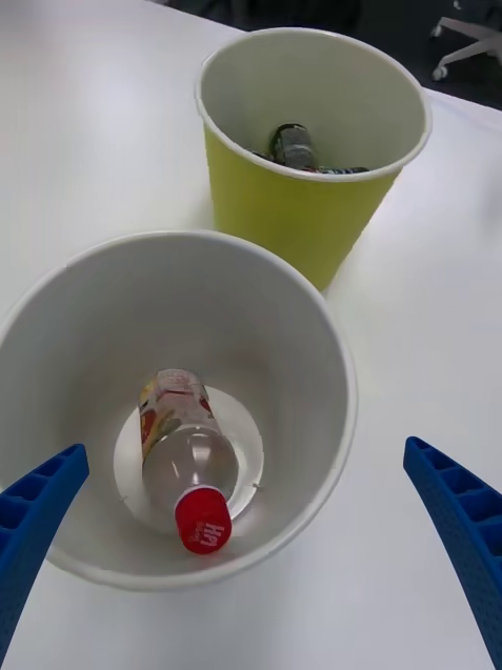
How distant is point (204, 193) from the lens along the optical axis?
0.582 meters

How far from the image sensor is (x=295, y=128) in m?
0.466

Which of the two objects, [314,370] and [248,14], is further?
[248,14]

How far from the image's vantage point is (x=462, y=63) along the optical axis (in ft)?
6.910

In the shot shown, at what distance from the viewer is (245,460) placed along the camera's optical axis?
410 mm

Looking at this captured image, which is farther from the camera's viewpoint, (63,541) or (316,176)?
(316,176)

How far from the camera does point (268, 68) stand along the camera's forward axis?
41.8cm

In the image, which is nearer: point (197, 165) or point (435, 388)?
point (435, 388)

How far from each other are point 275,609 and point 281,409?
18.6 centimetres

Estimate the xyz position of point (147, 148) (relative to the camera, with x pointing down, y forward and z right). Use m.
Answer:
(-0.277, 0.613, -0.153)

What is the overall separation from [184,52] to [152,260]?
2.121 ft

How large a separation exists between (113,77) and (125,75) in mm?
22

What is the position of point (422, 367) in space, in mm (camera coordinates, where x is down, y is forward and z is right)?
(39, 497, 206)

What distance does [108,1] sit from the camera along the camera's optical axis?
0.799m

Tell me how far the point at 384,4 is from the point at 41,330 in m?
2.951

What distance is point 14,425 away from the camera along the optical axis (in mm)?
250

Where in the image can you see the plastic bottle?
(187,467)

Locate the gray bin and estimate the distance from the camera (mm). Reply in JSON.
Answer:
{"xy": [304, 346], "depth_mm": 287}

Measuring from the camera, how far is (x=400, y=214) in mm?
607
